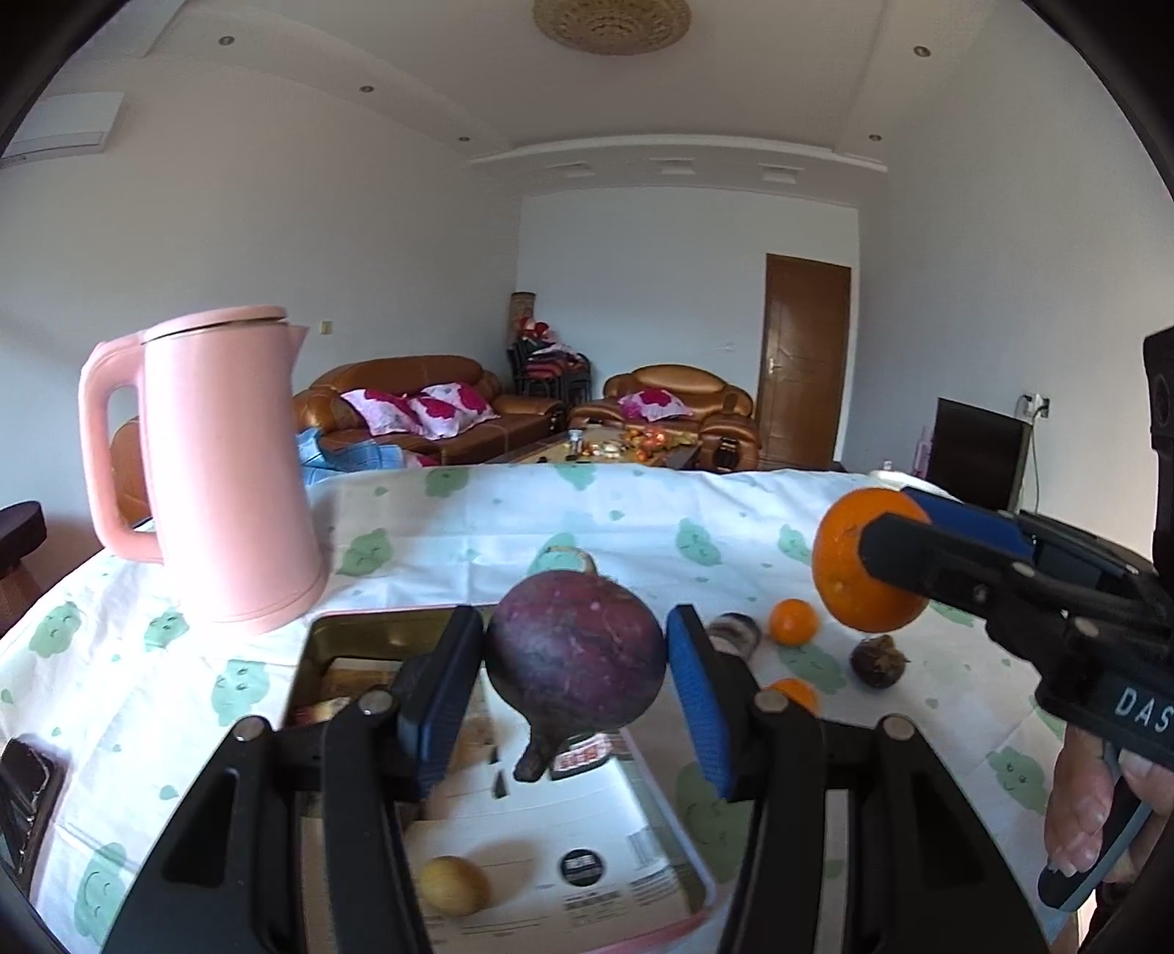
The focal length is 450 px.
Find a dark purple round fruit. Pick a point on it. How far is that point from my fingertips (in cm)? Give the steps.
Where the fingertips would meet: pixel (573, 619), depth ≈ 13.1 cm
Dark purple round fruit: pixel (577, 657), depth ≈ 10.1 cm
Forward = object depth - fingertip depth = 10.1 - 13.1 = -3.0 cm
Right of the fingertips ≈ 0.1 cm
Down from the fingertips ≈ 0.2 cm
Total distance = √(forward² + right² + down²) = √((-3.0)² + 0.1² + 0.2²) = 3.0 cm
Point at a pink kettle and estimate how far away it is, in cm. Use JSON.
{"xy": [221, 470], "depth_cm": 22.9}
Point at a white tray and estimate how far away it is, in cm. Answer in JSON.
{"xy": [558, 859], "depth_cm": 14.3}
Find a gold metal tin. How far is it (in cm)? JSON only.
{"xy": [345, 646], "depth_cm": 23.7}
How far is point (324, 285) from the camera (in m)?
2.32
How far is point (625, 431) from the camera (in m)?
2.46
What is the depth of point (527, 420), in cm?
330.7
